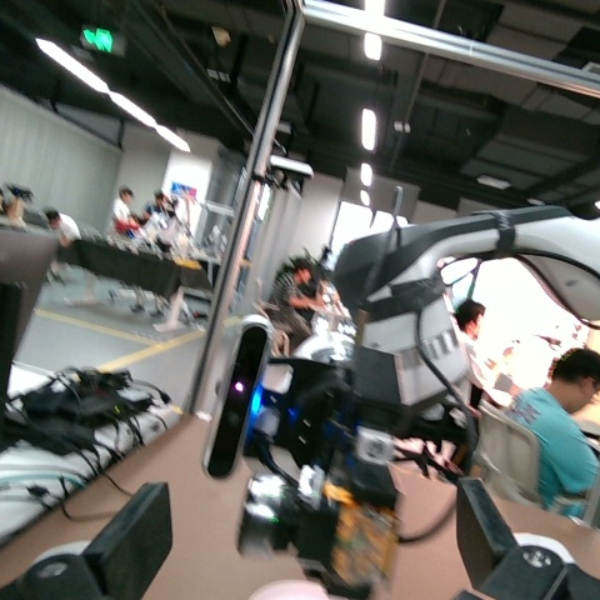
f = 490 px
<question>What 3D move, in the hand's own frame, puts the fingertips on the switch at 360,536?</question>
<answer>right 1.9 cm / down 9.4 cm / forward 13.0 cm</answer>
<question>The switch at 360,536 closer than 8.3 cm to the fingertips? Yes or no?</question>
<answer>no</answer>
